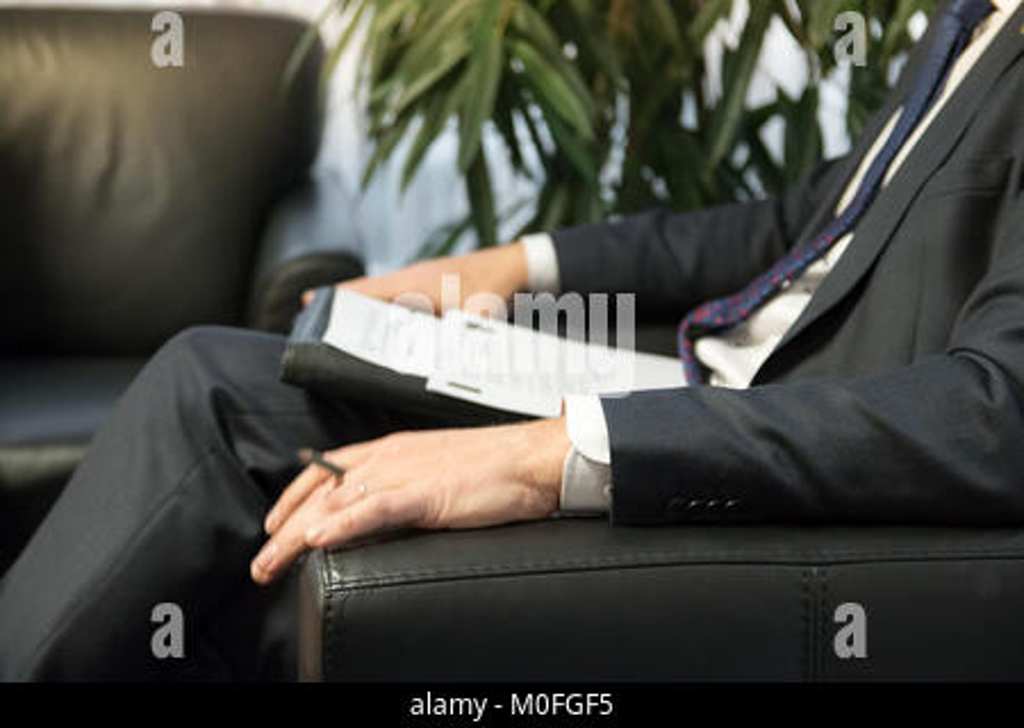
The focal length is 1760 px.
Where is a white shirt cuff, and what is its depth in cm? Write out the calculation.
Pixel: (585, 458)
Endpoints: (585, 396), (588, 513)
Size in the image = sqrt((588 - 585)^2 + (513 - 396)^2) = 117 px
Real size: about 7.0 cm
Distance from the camera = focal length * real size / size in the image = 1760 * 7.0 / 117 = 105.3 cm
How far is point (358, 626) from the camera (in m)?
0.987
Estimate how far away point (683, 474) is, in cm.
103.8
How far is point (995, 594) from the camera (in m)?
1.015
